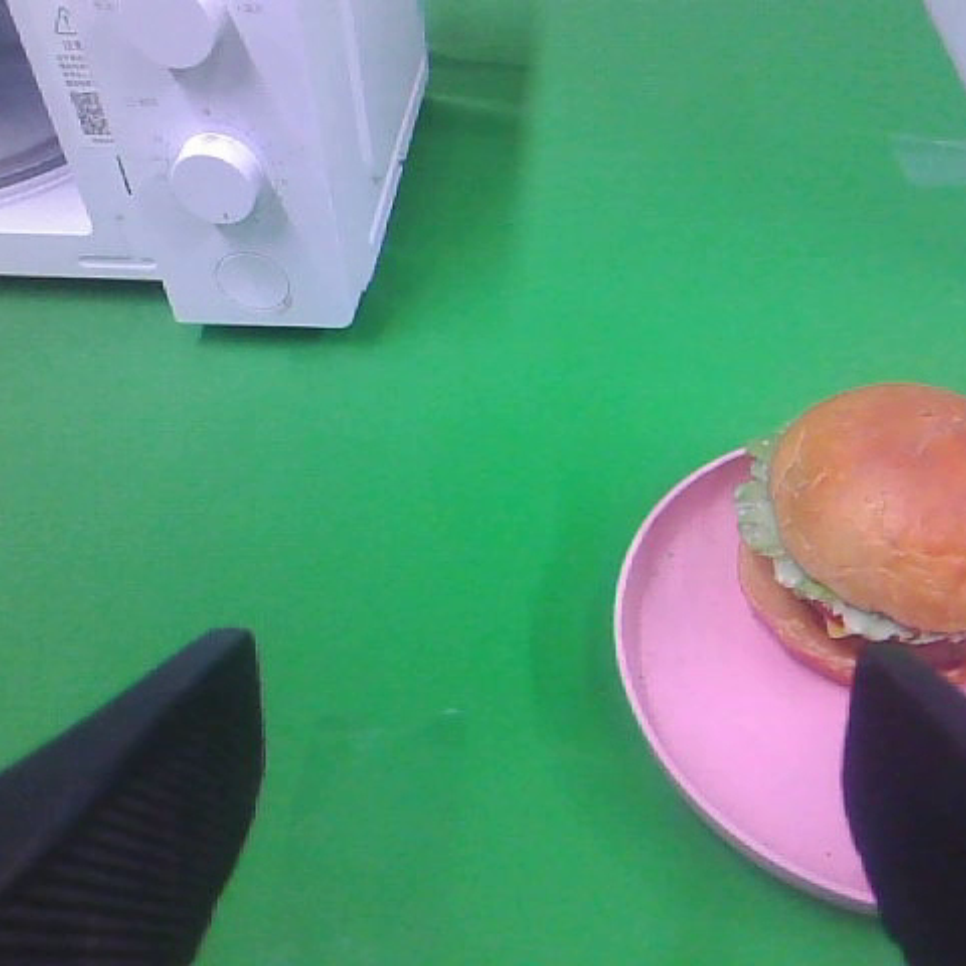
Compared with the jaws, the pink plate at column 723, row 697 is off to the right.
Compared with the jaws, the burger at column 912, row 512 is off to the right.
For the fingertips to be even with the pink plate at column 723, row 697, the arm must advance 21.9cm.
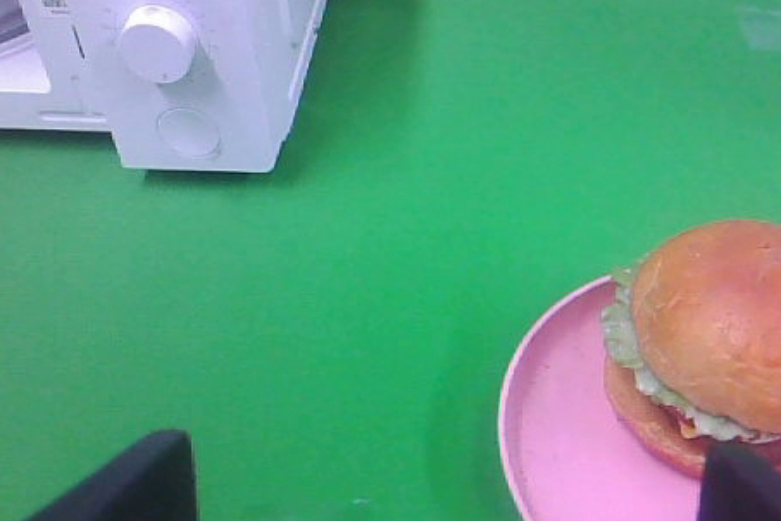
Compared with the jaws, the pink plate at column 592, row 513 is off to the right.
For the fingertips to be even with the pink plate at column 592, row 513, the arm must advance 20.9cm.
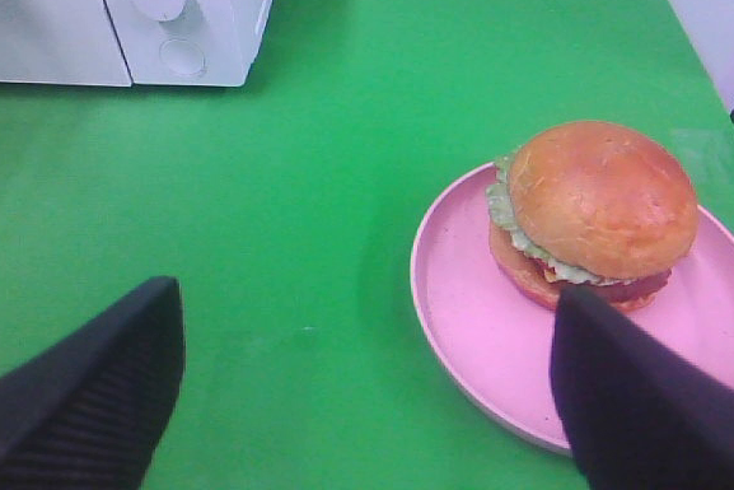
Compared with the jaws, the burger at column 598, row 199 is off to the right.
For the fingertips to be even with the pink plate at column 475, row 325, the arm must advance 21.6cm.
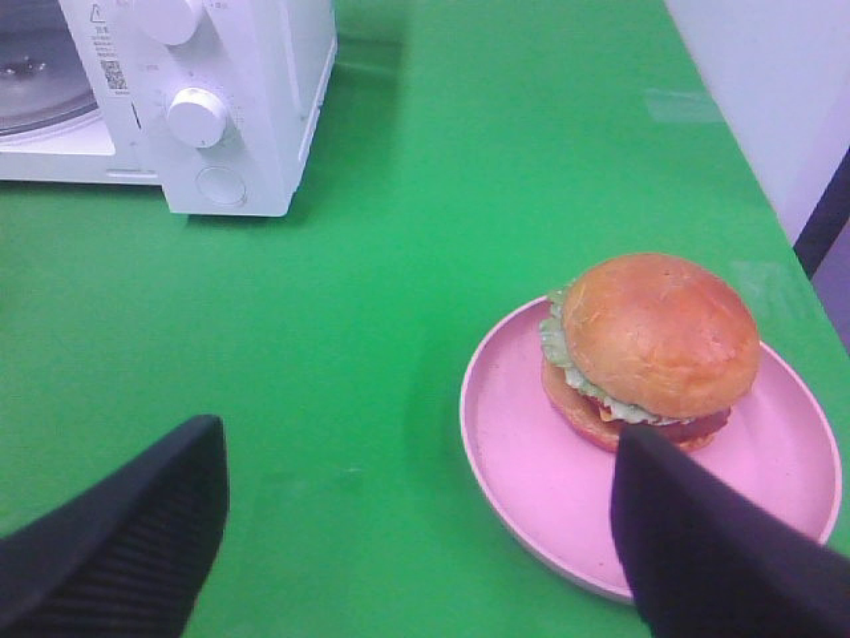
Compared with the jaws, the green cloth at column 438, row 200 is off to the right.
For the fingertips to be even with the green cloth at column 438, row 200, the arm must advance 43.9cm.
